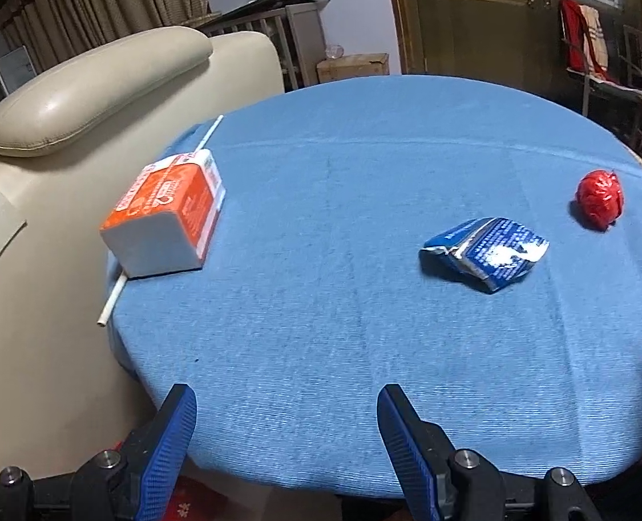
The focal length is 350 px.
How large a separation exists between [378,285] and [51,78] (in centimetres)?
53.0

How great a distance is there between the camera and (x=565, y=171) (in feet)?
1.214

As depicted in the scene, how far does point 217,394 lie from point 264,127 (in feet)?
1.601

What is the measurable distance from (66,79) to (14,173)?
0.157m

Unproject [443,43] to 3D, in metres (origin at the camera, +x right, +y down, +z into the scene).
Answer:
(0.954, -1.650, 2.150)

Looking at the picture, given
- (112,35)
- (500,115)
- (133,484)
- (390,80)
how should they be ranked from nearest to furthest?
(133,484)
(500,115)
(390,80)
(112,35)

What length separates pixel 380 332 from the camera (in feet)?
0.786

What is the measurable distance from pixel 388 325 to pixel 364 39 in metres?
2.678

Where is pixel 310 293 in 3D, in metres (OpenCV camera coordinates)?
(-0.008, 0.026, 0.275)

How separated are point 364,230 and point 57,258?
15.97 inches

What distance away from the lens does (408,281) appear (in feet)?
0.888

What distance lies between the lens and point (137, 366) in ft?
0.810

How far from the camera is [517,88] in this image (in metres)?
2.203

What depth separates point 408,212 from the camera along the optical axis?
1.107 feet

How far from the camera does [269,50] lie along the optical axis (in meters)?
0.896

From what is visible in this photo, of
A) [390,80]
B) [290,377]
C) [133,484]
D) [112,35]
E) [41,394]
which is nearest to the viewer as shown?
[133,484]

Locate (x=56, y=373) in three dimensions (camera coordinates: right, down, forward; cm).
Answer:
(-38.1, 15.4, 37.9)

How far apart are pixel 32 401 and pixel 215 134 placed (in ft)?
1.796

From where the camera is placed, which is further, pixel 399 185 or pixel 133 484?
pixel 399 185

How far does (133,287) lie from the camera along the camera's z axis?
1.033 feet

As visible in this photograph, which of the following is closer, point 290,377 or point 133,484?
point 133,484

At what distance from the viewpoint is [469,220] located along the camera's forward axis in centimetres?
30.4

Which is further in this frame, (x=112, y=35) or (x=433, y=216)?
(x=112, y=35)
